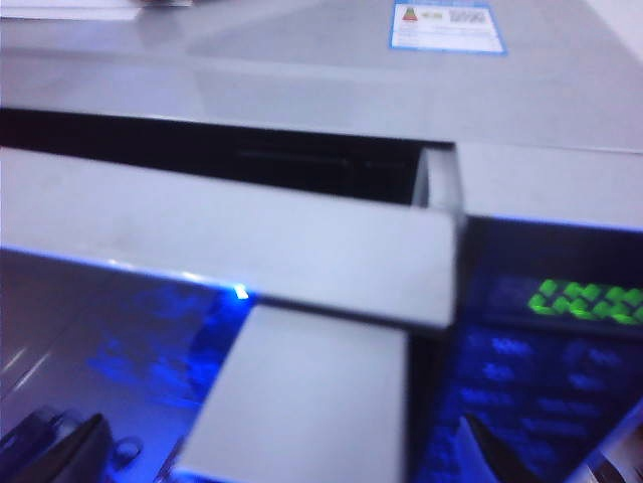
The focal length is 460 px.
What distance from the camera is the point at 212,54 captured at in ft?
0.555

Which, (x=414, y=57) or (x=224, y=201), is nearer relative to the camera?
(x=224, y=201)

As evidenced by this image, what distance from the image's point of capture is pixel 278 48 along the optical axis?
6.86 inches

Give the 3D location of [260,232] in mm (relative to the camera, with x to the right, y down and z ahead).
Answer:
(-16, -2, 107)

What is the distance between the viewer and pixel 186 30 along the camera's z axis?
185 mm

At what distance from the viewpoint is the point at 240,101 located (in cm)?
14.4

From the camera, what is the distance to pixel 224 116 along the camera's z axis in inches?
5.42

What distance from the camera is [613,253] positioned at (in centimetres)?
11.2

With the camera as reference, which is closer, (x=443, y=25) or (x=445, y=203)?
(x=445, y=203)

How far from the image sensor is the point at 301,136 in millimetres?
135

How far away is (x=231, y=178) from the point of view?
0.492 feet

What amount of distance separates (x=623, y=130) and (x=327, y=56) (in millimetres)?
100

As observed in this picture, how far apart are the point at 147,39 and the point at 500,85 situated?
13.2 centimetres

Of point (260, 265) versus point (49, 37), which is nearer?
point (260, 265)

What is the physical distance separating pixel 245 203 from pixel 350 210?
0.026 meters

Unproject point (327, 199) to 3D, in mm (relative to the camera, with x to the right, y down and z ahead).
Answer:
(0, -10, 115)

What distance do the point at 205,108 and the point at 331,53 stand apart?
0.058 meters

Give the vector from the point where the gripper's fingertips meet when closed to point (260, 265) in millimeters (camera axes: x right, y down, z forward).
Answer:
(-6, -32, 5)

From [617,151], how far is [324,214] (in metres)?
0.085

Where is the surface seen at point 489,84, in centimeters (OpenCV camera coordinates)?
(5.5, -5.3, 15.5)

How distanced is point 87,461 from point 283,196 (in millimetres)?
69

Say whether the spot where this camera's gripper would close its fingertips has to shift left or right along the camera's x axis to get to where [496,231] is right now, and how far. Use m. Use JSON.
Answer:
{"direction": "right", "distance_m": 0.050}

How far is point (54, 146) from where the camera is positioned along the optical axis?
0.489 ft

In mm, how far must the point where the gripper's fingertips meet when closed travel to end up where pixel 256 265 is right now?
33
